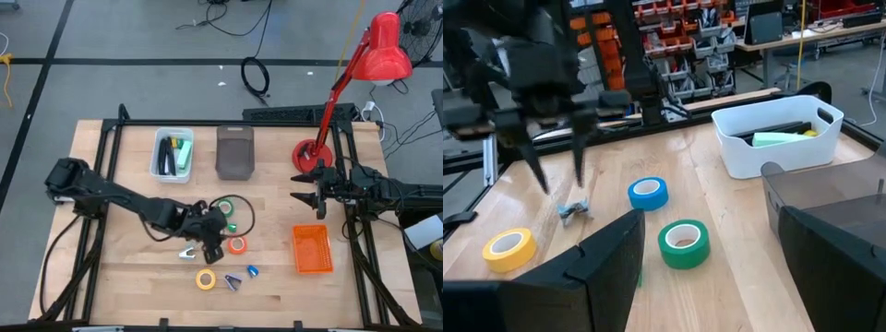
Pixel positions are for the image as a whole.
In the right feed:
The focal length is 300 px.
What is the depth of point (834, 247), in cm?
7.3
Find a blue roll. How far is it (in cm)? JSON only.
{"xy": [647, 192], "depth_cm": 47.3}
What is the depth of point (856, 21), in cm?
229.6
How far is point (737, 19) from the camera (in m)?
2.310
